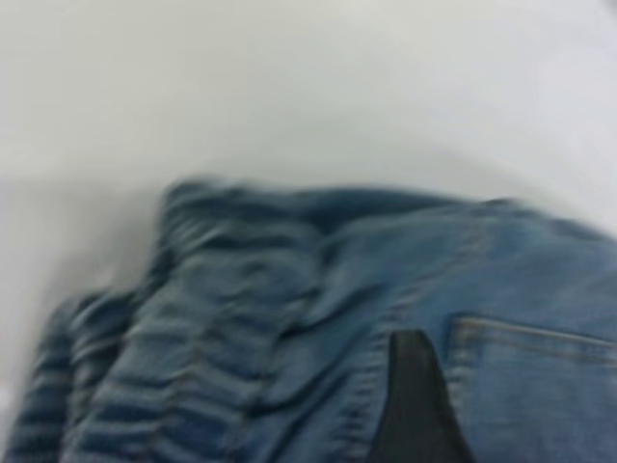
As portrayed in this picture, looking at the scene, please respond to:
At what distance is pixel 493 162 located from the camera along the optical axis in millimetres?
216

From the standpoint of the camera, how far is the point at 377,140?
0.20m

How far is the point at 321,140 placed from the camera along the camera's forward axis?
18.7 cm

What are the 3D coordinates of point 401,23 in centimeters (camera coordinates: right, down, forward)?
(3.0, -7.4, 20.5)

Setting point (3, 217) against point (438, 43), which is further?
point (438, 43)

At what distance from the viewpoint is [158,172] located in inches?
6.33

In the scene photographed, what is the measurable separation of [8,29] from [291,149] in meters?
0.08

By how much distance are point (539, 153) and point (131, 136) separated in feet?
0.49

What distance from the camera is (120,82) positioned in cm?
16.2

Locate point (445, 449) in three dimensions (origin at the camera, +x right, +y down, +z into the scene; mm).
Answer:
(18, 30, 84)

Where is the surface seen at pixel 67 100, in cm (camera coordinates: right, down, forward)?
(-6.5, -3.6, 15.5)

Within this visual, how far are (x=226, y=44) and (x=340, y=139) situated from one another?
4.5 cm

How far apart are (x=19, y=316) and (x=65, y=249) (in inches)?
0.76

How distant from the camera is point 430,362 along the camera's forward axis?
0.11m

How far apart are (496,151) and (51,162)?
0.15m

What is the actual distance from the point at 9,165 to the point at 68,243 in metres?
0.02

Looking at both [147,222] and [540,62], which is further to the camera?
[540,62]

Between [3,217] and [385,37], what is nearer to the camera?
[3,217]

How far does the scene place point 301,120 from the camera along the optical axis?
184 millimetres

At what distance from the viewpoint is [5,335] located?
145mm

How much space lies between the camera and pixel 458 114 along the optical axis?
0.21 m
